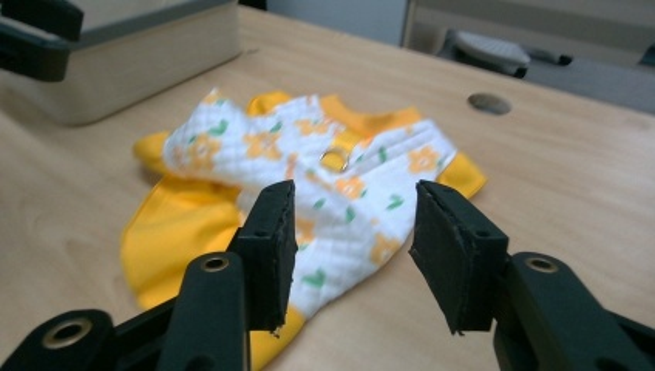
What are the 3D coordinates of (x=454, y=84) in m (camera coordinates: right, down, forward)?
(0.163, -0.128, 0.426)

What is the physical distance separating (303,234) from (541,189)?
21.4 cm

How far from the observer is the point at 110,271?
228mm

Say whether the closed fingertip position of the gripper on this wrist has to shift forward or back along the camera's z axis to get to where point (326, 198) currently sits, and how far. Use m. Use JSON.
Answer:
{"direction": "forward", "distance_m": 0.116}

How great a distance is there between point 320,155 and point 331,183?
3.7 cm

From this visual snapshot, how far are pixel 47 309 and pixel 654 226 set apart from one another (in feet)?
1.432

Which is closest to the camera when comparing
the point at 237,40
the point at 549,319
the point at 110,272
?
the point at 549,319

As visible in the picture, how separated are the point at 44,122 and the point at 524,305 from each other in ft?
1.484

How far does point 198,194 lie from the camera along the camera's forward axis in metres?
0.256

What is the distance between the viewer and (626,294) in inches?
8.66

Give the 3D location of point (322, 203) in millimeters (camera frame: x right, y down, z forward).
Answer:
(-3, 12, 226)

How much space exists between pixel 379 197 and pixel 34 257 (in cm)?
25.1

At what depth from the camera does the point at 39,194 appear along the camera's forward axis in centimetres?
27.9

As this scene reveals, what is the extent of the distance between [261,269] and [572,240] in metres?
0.268

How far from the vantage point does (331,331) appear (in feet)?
0.657

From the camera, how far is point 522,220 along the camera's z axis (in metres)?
0.265

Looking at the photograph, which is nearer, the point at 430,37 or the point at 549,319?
the point at 549,319

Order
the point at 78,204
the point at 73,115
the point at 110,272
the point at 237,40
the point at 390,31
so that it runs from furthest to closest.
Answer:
the point at 390,31 > the point at 237,40 > the point at 73,115 > the point at 78,204 > the point at 110,272

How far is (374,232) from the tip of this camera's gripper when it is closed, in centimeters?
11.9

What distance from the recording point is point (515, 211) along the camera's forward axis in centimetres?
27.2

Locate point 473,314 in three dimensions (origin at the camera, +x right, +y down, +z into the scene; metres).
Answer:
(0.032, 0.028, 0.073)

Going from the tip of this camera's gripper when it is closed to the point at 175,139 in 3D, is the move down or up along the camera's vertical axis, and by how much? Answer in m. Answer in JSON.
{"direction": "up", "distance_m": 0.041}

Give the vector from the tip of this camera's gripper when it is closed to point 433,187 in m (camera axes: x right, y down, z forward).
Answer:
(0.021, -0.006, -0.019)

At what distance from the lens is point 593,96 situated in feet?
4.700

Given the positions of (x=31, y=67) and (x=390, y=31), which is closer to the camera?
(x=31, y=67)

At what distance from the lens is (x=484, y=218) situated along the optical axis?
0.251 feet
